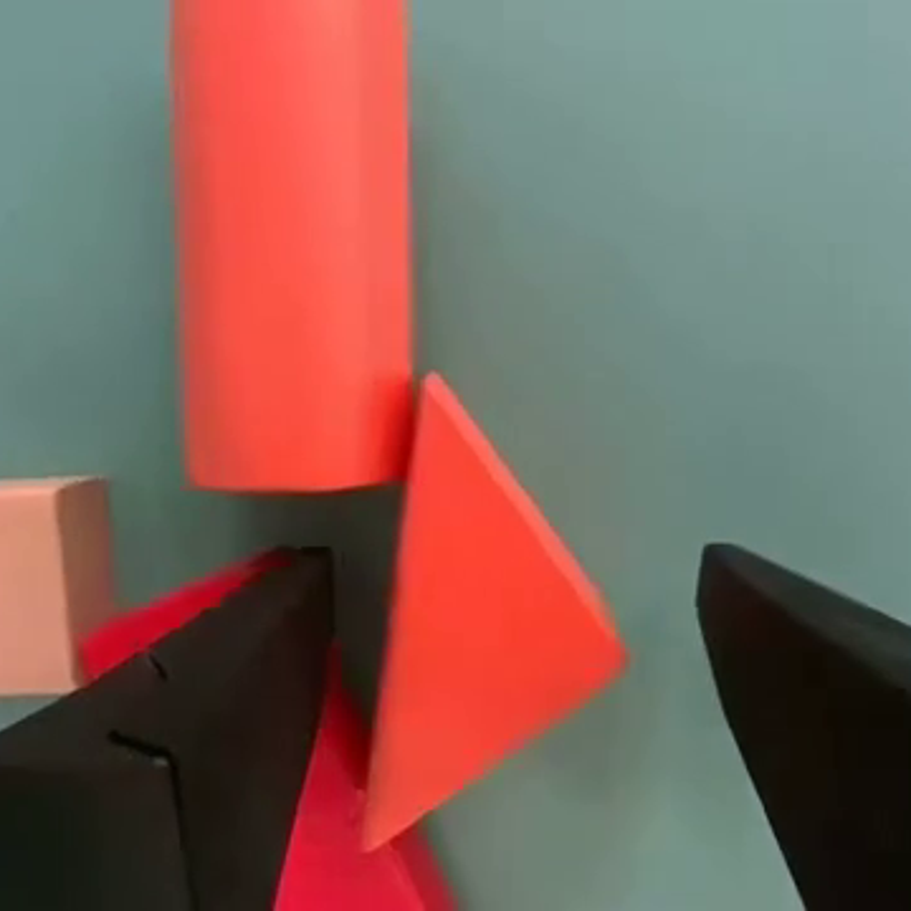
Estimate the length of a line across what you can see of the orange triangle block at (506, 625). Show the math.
Physical size ≈ 2.8 cm
Edge pixels: (394, 611), (617, 640)
Apparent size = √((617 − 394)² + (640 − 611)²) = 225 px
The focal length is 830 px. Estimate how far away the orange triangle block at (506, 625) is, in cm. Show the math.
Depth = focal length × physical size / apparent size = 830 × 2.8 / 225 = 10.3 cm
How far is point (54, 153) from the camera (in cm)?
13.0
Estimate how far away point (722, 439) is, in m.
0.125
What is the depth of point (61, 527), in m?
0.120
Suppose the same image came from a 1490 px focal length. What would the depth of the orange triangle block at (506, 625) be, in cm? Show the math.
Depth = focal length × physical size / apparent size = 1490 × 2.8 / 225 = 18.5 cm
